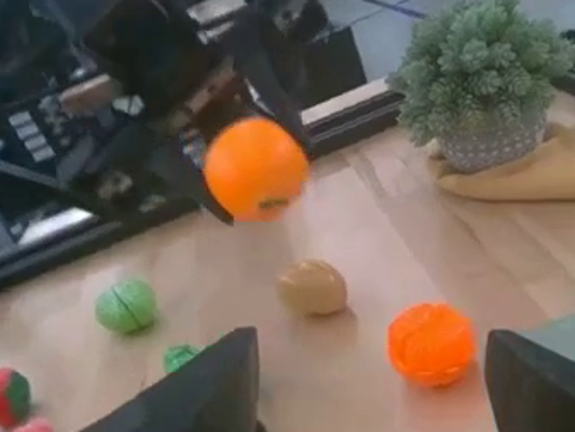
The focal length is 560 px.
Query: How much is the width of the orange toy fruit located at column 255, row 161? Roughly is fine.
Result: around 2 inches
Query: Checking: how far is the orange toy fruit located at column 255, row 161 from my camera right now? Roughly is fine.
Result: around 11 inches
